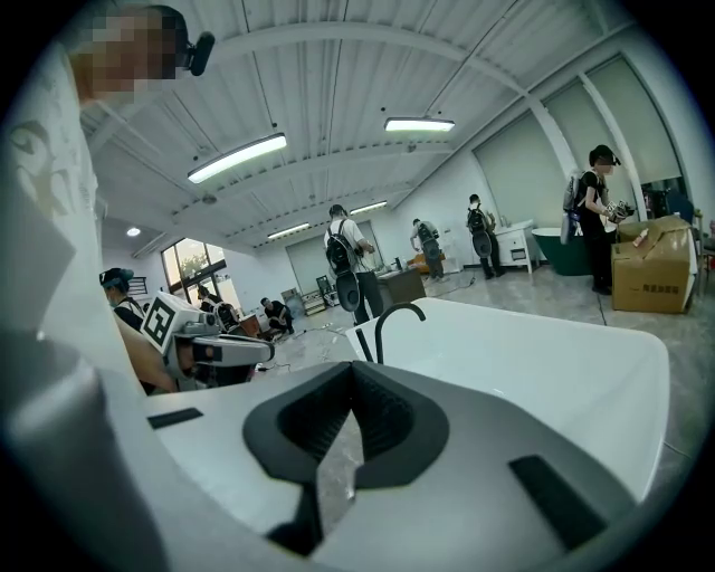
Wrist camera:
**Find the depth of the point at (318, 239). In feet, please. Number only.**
15.8

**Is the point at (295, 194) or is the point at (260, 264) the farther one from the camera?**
point at (260, 264)

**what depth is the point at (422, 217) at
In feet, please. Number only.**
16.3

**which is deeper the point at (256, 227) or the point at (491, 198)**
point at (256, 227)

